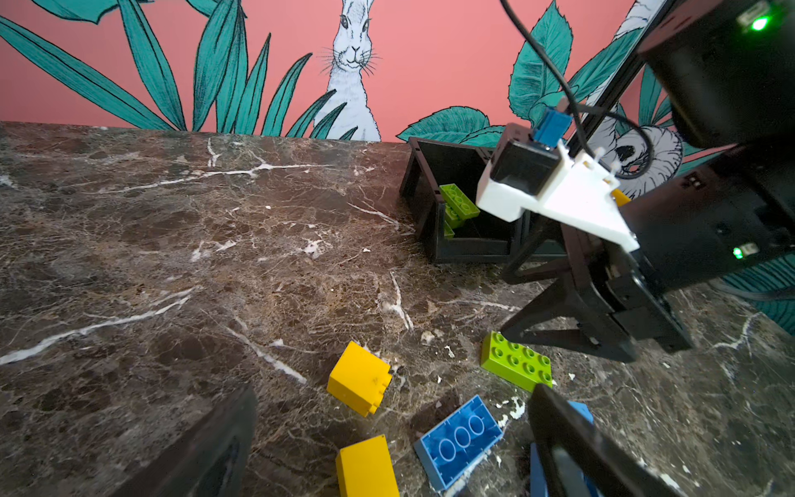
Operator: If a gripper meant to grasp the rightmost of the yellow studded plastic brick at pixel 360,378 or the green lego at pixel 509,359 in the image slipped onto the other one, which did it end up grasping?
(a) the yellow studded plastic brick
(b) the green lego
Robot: a
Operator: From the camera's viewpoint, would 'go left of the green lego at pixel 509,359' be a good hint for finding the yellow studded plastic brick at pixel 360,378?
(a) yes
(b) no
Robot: a
